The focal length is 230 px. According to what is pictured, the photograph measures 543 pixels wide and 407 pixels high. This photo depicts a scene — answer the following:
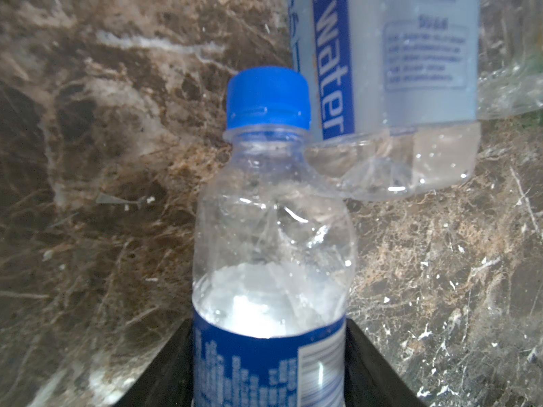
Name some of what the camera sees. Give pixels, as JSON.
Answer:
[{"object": "small blue-capped bottle", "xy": [272, 229]}]

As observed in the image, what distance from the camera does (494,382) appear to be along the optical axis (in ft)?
0.732

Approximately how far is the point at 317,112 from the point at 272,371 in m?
0.078

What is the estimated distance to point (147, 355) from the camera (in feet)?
0.329

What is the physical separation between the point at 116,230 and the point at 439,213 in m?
0.198

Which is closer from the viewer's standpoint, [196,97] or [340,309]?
[340,309]

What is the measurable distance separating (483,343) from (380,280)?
0.150 metres

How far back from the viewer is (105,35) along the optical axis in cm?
8.4

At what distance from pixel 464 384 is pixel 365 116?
260 millimetres

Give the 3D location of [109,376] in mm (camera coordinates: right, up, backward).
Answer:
(-69, -69, -95)

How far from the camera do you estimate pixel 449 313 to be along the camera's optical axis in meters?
0.184

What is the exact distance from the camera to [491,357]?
216 mm

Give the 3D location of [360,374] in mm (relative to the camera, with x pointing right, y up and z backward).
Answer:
(29, -53, -76)

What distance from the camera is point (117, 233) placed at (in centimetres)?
9.1

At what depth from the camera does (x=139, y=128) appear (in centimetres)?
9.1

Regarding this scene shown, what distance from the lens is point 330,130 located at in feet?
0.262

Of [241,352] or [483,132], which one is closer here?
[241,352]
